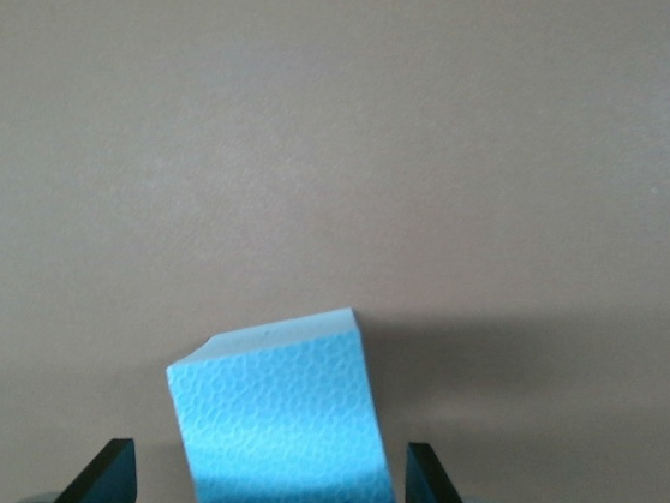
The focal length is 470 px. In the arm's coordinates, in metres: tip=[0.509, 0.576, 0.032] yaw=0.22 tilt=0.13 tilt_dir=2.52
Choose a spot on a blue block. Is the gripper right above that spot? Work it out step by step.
Blue block: at (280, 443)
Spot straight below the gripper: (275, 451)
Gap right in the image ~ 0.005 m
Gap up in the image ~ 0.013 m
Image right, in the arm's axes = (cos(yaw), sin(yaw)) = (cos(0.22), sin(0.22)) = (0.976, 0.218)
Image up, in the arm's axes = (-sin(yaw), cos(yaw)) = (-0.218, 0.976)
Move = gap right * image right + gap up * image up = 0.005 * (0.976, 0.218) + 0.013 * (-0.218, 0.976) = (0.002, 0.014) m
Goal = tip + move = (0.509, 0.576) + (0.002, 0.014) = (0.511, 0.590) m
Distance to move = sqrt(0.002**2 + 0.014**2) = 0.014 m
Lined up (within 0.02 m)? 0.014 < 0.02, so yes
